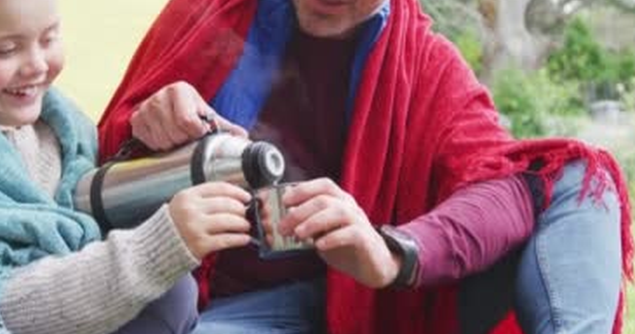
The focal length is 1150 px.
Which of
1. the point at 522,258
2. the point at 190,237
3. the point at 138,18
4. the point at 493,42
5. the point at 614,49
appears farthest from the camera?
the point at 614,49

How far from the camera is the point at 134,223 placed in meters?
1.57

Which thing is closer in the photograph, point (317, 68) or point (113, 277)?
point (113, 277)

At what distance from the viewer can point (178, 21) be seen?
6.17ft

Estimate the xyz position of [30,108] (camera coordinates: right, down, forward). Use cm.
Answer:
(-38, -8, 150)

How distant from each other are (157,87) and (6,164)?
1.29 ft

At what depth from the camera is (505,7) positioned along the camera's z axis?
42.4ft

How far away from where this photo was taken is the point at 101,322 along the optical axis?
134cm

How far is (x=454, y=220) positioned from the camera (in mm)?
1519

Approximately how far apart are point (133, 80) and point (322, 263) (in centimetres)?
43

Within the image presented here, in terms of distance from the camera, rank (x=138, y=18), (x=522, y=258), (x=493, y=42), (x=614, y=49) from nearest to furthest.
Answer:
(x=522, y=258)
(x=138, y=18)
(x=493, y=42)
(x=614, y=49)

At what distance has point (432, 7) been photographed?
37.0 feet

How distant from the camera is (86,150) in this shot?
1657 mm

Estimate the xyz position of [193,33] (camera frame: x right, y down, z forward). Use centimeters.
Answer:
(-20, -21, 182)

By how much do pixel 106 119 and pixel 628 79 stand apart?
48.2ft

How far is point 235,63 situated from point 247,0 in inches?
4.3

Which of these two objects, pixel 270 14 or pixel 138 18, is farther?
pixel 138 18

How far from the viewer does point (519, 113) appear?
979 cm

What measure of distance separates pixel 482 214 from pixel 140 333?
472mm

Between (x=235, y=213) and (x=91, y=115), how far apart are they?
3.73ft

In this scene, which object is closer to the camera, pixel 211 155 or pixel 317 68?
pixel 211 155

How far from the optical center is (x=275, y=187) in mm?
1364

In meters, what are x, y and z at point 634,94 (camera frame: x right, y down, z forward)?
(2.87, -0.66, 10.55)
